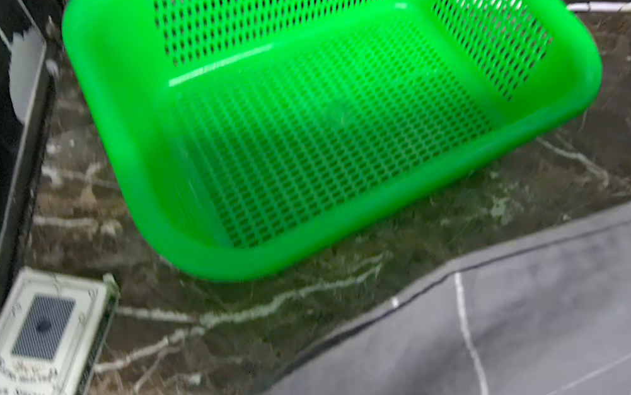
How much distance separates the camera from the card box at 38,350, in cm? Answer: 29.1 centimetres or so.
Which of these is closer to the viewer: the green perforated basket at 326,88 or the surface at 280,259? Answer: Going with the surface at 280,259.
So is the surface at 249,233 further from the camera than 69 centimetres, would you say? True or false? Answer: false
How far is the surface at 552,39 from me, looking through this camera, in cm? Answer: Looks like 35.9 centimetres.
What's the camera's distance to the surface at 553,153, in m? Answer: I'd say 0.412 metres.
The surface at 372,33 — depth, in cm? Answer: The surface at 372,33 sits about 46.9 centimetres away.
